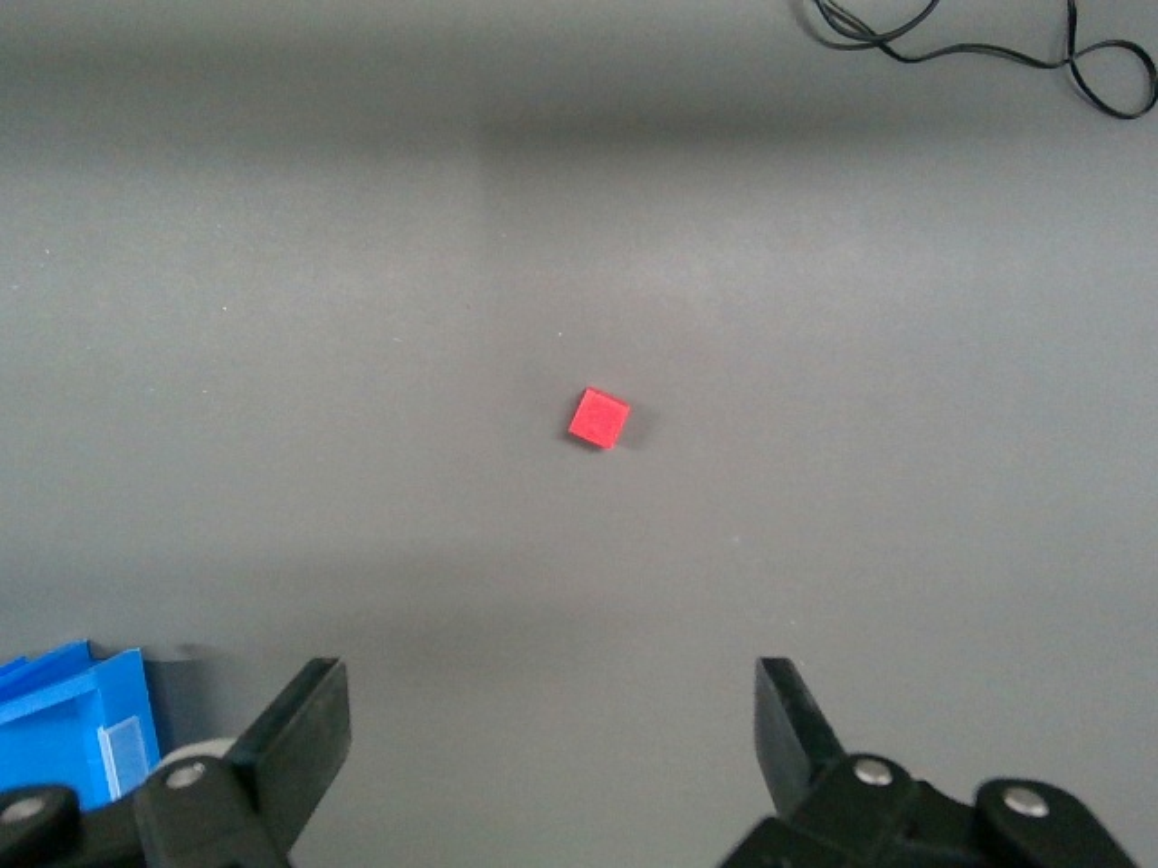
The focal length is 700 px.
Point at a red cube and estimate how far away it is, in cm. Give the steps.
Position in the image: (599, 418)
Endpoints: (587, 442), (611, 395)
Span in pixels = √((611 - 587)² + (442 - 395)²) = 53 px
Physical span ≈ 4.1 cm
Distance = focal length · physical span / span in pixels = 700 · 4.1 / 53 = 54.2 cm
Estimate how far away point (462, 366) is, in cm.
55.9
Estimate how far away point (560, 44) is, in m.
0.53
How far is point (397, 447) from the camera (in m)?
0.57
